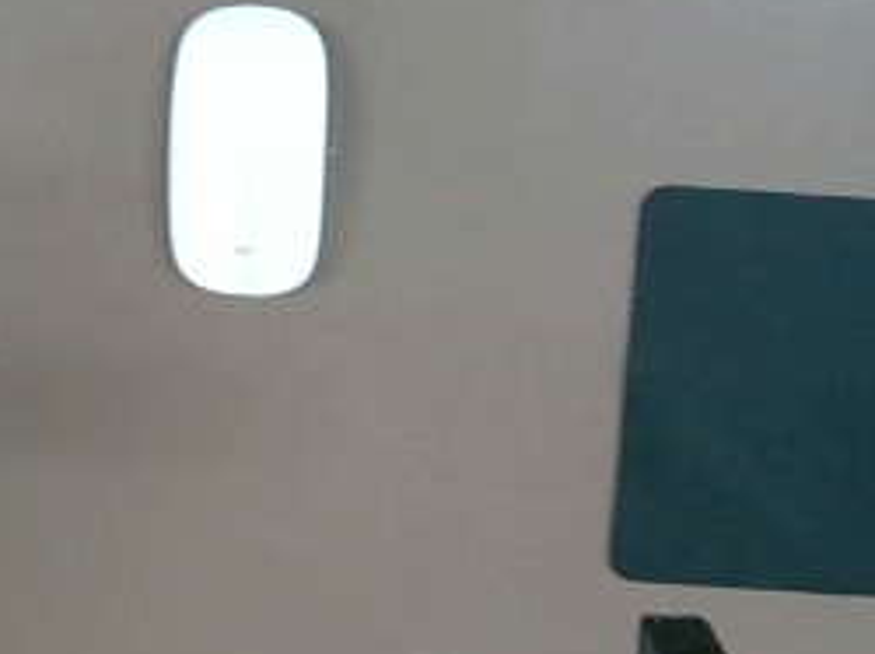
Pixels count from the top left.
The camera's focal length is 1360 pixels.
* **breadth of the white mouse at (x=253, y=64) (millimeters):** 60
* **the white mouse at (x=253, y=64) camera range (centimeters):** 52.2
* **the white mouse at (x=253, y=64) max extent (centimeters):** 11.3
